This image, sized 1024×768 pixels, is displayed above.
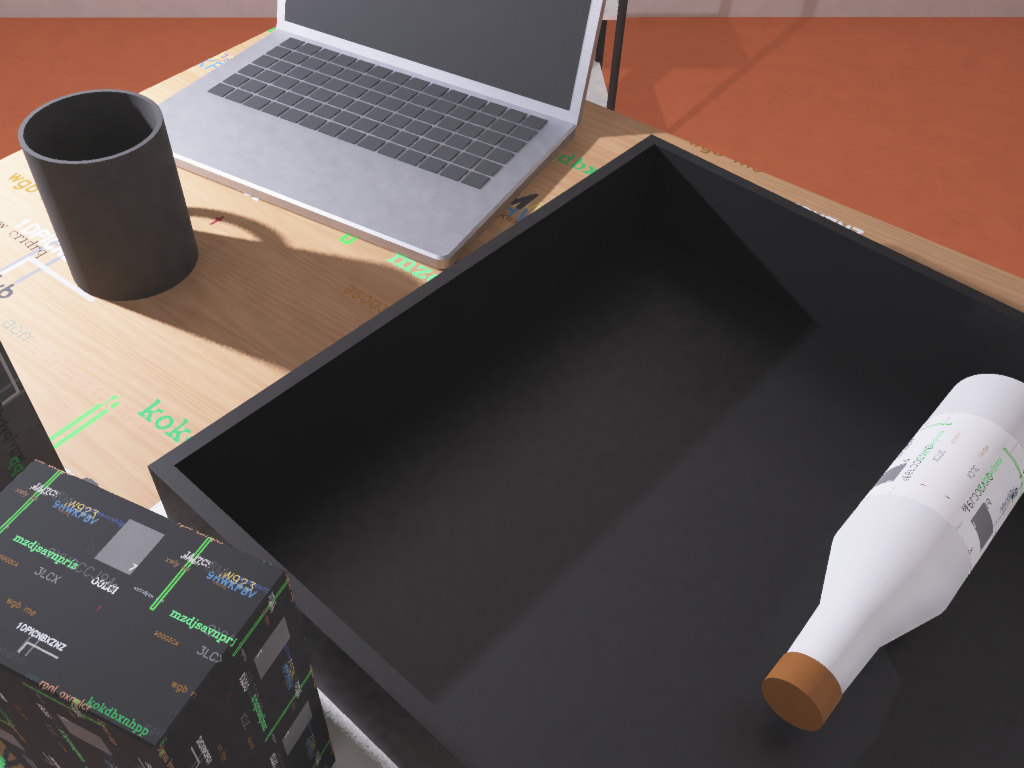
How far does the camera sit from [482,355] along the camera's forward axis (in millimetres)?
607

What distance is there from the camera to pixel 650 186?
2.207 feet

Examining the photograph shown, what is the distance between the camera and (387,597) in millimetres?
486

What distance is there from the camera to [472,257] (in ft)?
1.84

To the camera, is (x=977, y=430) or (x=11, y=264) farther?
(x=11, y=264)

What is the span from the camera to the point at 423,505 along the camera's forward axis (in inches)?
20.69

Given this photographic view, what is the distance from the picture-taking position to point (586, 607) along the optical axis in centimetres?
48.5

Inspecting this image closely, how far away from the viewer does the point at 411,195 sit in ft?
2.32

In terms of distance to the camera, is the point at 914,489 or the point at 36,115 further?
the point at 36,115

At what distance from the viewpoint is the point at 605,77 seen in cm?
252.2

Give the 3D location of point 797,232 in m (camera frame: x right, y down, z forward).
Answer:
(0.182, -0.097, 0.608)

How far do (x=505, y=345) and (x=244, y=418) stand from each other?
196mm

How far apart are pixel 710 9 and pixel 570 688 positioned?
2.67m

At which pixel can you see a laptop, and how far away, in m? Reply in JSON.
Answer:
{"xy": [394, 113], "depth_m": 0.784}

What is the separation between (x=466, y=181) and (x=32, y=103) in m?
2.06

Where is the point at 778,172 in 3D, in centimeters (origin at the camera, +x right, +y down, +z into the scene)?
(62.7, -49.7, 224.4)

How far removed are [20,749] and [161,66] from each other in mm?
2436
